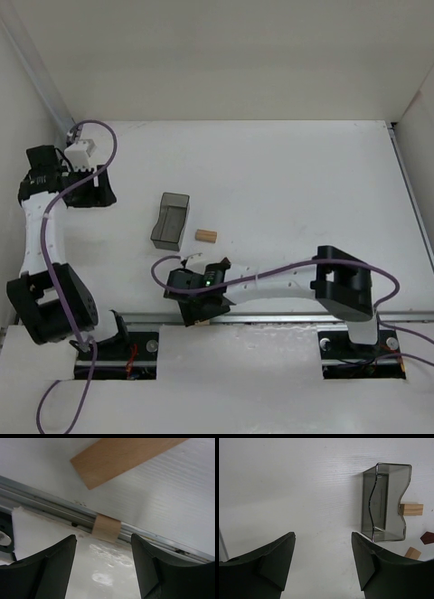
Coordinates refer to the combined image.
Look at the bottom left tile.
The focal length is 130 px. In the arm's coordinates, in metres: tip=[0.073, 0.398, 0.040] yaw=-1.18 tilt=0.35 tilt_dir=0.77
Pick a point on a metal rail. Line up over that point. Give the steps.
Metal rail: pixel (40, 503)
Going straight down, the gripper lands at: (104, 533)
Gap right in the image: about -0.085 m
Gap up in the image: about 0.024 m
Image right, in the arm's axes = (cos(yaw), sin(yaw)) = (cos(-1.18), sin(-1.18)) = (0.381, -0.925)
Image up, in the arm's axes = (-sin(yaw), cos(yaw)) = (0.925, 0.381)
Move = gap right * image right + gap up * image up = -0.085 * (0.381, -0.925) + 0.024 * (0.925, 0.381) = (-0.010, 0.088) m
Goal = tip + move = (0.073, 0.398) + (-0.010, 0.088) = (0.063, 0.486) m
Length of the move = sqrt((-0.010)^2 + 0.088^2) = 0.089 m
Lined up before moving (within 0.02 m)? 0.089 >= 0.02, so no
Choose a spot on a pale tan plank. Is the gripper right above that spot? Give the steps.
Pale tan plank: pixel (124, 455)
Going straight down, the gripper lands at: (104, 533)
Gap right in the image: about 0.019 m
Gap up in the image: about 0.083 m
Image right, in the arm's axes = (cos(yaw), sin(yaw)) = (cos(-1.18), sin(-1.18)) = (0.381, -0.925)
Image up, in the arm's axes = (-sin(yaw), cos(yaw)) = (0.925, 0.381)
Move = gap right * image right + gap up * image up = 0.019 * (0.381, -0.925) + 0.083 * (0.925, 0.381) = (0.084, 0.014) m
Goal = tip + move = (0.073, 0.398) + (0.084, 0.014) = (0.157, 0.412) m
Length of the move = sqrt(0.084^2 + 0.014^2) = 0.085 m
Lined up (within 0.02 m)? 0.085 >= 0.02, so no
